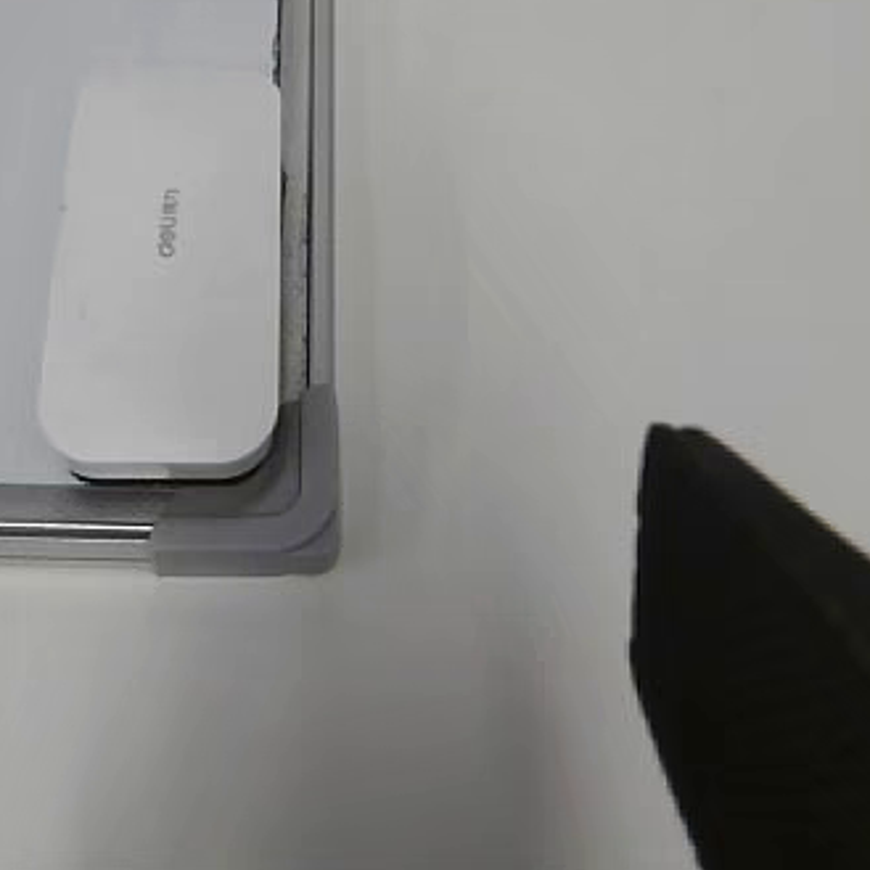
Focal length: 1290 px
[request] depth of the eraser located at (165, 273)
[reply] Roughly 35.2 cm from the viewpoint.
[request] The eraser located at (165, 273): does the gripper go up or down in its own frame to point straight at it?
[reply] Go down.
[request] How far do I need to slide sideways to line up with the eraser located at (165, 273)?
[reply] It's 3.1 cm to the left.
